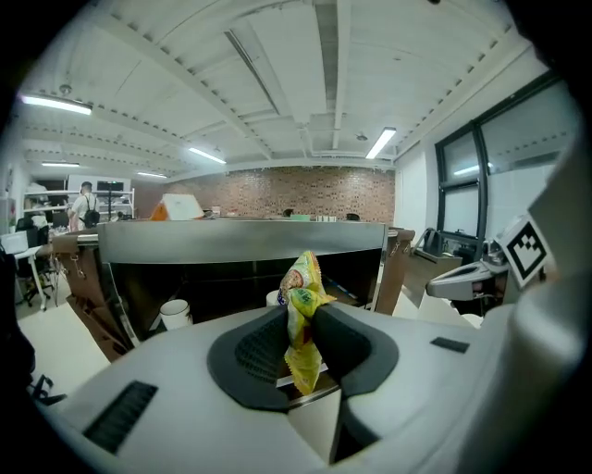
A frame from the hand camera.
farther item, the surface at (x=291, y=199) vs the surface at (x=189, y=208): The surface at (x=291, y=199).
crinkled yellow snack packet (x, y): (x=302, y=295)
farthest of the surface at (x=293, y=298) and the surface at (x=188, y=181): The surface at (x=188, y=181).
